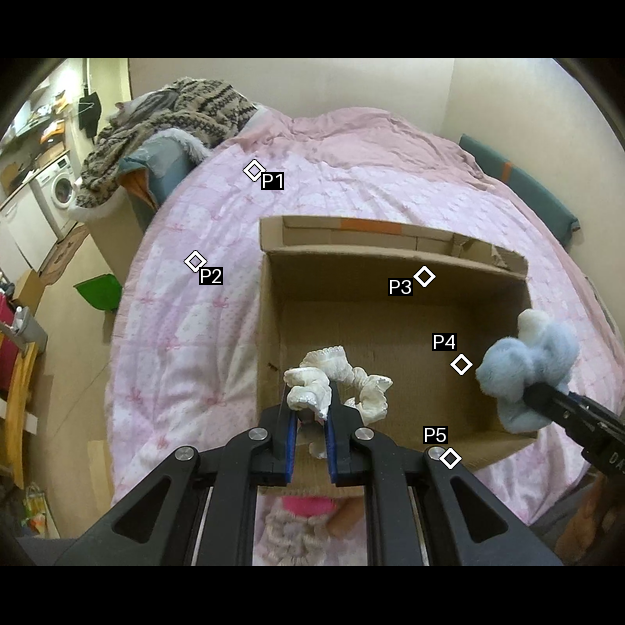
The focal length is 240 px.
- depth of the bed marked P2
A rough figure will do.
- Roughly 330 mm
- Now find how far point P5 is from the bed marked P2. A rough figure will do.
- Roughly 376 mm
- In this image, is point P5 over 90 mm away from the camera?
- Nope
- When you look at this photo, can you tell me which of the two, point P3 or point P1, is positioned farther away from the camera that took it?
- Point P1
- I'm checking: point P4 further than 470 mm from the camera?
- Nope
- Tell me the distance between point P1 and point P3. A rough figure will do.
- Roughly 570 mm
